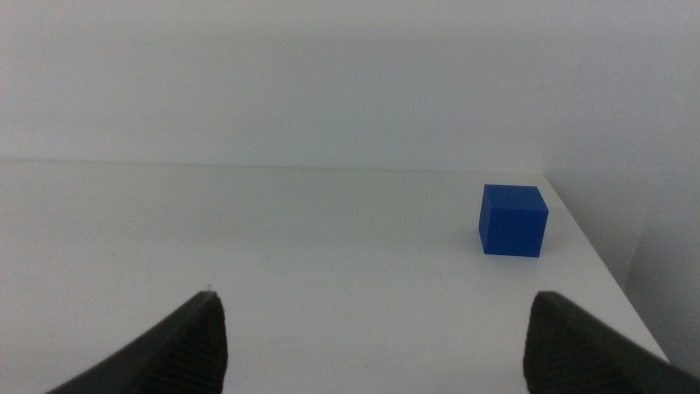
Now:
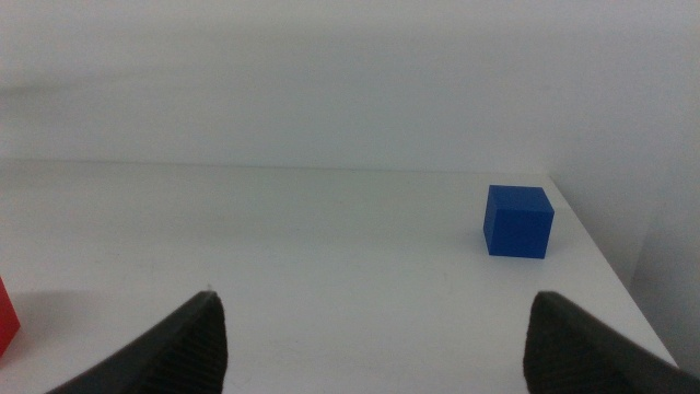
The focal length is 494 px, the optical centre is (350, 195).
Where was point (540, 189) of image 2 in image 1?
[535, 188]
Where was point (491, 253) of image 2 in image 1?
[486, 252]
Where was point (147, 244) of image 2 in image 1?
[143, 244]
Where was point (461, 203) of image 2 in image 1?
[456, 202]
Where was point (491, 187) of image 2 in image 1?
[486, 186]
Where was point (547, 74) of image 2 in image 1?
[542, 74]
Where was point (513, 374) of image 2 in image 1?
[512, 374]
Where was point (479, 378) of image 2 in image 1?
[475, 376]
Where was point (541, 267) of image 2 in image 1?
[536, 266]
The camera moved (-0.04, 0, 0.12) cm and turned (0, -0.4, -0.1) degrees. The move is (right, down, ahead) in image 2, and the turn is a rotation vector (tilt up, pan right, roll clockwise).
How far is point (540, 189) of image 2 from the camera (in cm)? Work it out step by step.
Match in image 1: (535, 188)
Lens distortion: small
With the camera's turn undone = (535, 188) rotated by (0, 0.4, 0.1) degrees = (539, 188)
Disparity in x = 539 - 540 = -1 px, too small to triangulate
Depth by eye: about 48.7 cm
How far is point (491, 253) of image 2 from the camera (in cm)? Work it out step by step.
Match in image 1: (486, 252)
Lens distortion: small
With the camera's turn undone = (486, 252) rotated by (0, 0.4, 0.1) degrees = (490, 252)
Disparity in x = 490 - 491 = -1 px, too small to triangulate
Depth by eye: about 47.6 cm
